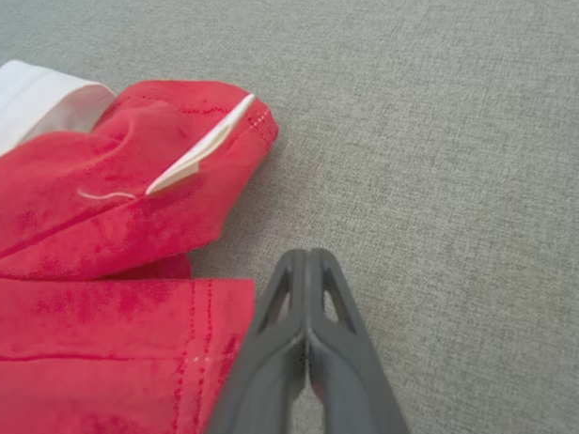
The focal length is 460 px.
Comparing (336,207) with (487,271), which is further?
(336,207)

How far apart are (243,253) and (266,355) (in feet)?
0.299

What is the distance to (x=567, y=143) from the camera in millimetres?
151

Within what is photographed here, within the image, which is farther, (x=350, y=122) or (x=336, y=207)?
(x=350, y=122)

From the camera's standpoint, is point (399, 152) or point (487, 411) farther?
point (399, 152)

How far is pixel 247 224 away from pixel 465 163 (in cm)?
8.0

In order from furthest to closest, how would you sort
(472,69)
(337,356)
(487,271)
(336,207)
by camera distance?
(472,69), (336,207), (487,271), (337,356)

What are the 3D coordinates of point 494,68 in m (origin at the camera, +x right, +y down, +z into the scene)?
(0.083, -0.060, 0.180)

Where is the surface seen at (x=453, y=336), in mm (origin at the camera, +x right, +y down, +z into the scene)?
(46, 34, 128)

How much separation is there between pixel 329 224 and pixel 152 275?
0.194 feet

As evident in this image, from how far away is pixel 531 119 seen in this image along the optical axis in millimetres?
161

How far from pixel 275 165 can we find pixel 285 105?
3.3 cm

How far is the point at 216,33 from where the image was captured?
0.805 feet

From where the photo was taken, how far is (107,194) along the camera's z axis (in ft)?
0.409

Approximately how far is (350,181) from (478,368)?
2.98 inches

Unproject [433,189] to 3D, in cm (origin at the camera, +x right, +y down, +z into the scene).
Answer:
(4.9, -0.9, 15.5)

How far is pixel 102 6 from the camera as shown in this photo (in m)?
0.305

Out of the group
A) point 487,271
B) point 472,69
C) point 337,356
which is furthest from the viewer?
point 472,69

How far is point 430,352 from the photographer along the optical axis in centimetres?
12.8

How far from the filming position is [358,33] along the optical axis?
0.708 feet

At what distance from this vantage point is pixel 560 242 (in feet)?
0.437

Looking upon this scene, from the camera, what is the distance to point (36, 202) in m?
0.122

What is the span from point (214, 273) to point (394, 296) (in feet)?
0.202
